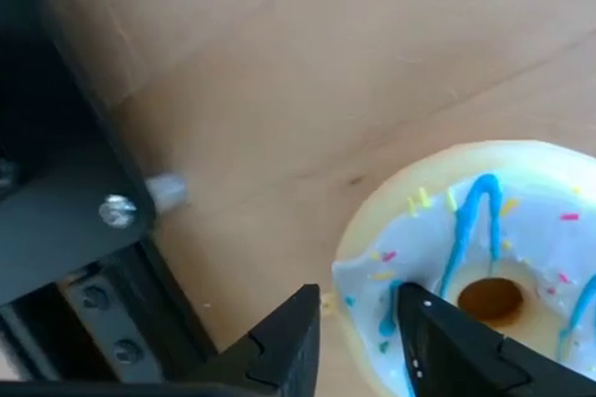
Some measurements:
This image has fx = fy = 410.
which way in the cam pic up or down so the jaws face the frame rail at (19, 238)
Up in the wrist-cam view.

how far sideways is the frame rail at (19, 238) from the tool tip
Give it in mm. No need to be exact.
It's 99 millimetres left.

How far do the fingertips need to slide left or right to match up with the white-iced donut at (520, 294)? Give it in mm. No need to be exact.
That's 48 millimetres right.

